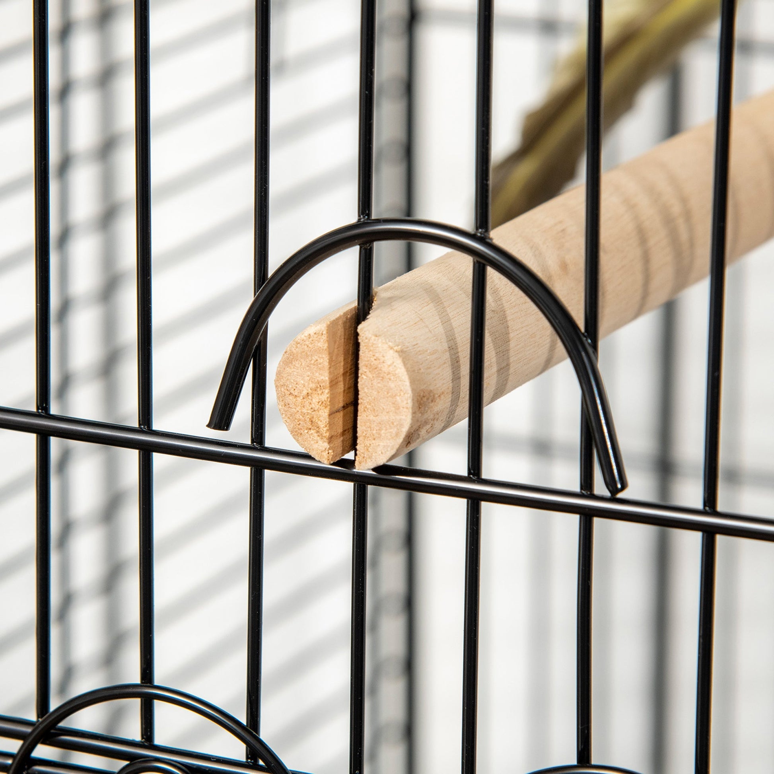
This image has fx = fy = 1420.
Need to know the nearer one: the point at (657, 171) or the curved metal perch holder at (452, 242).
The curved metal perch holder at (452, 242)
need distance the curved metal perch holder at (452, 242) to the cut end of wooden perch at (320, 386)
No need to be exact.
23mm
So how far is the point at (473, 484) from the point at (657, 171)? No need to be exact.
68mm
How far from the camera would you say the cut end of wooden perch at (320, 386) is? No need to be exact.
170mm
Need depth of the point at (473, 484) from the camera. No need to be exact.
171mm
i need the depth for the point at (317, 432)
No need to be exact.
172mm
